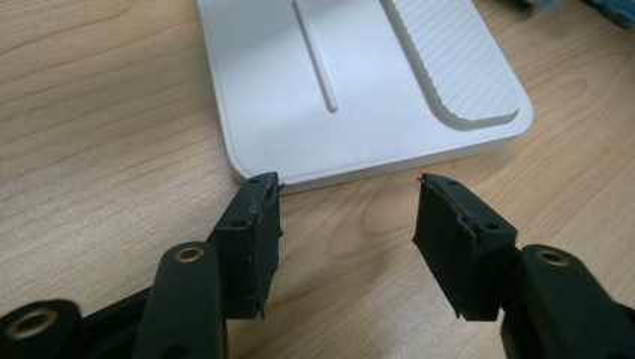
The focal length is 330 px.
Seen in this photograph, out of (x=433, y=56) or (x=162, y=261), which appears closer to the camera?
(x=162, y=261)

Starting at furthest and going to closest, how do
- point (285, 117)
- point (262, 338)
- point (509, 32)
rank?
point (509, 32) > point (285, 117) > point (262, 338)

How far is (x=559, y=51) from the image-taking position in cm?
17.9

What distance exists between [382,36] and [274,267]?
0.111m

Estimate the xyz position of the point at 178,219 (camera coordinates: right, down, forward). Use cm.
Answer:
(-4.6, 1.3, 10.7)

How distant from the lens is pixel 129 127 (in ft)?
0.380

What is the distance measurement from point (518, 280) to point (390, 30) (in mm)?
119

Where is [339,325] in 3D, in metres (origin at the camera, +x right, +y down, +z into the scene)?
(0.007, 0.047, 0.104)

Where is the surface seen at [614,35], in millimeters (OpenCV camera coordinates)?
(178, -87, 194)

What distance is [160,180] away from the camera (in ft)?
0.364

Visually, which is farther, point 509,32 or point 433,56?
point 509,32

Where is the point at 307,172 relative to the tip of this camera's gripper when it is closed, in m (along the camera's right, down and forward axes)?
(-0.013, -0.010, 0.002)

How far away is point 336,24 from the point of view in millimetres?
141

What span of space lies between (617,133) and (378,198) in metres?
0.137

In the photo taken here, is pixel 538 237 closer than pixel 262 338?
No

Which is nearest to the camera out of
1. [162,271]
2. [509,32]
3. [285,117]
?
[162,271]

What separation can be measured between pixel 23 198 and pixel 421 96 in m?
0.145

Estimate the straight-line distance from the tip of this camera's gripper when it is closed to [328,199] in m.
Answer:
0.008

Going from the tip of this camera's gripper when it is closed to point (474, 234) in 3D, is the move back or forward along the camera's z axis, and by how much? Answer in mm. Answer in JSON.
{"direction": "back", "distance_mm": 44}

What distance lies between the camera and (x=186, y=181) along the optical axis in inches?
4.42

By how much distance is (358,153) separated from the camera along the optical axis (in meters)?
0.122

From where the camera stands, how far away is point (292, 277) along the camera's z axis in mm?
107

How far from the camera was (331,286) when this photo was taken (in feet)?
0.355

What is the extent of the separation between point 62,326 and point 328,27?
0.134 m

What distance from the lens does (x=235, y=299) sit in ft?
0.231

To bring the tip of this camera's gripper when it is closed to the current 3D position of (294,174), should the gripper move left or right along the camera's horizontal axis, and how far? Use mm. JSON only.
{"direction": "left", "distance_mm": 18}

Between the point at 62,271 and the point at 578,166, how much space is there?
0.206 metres
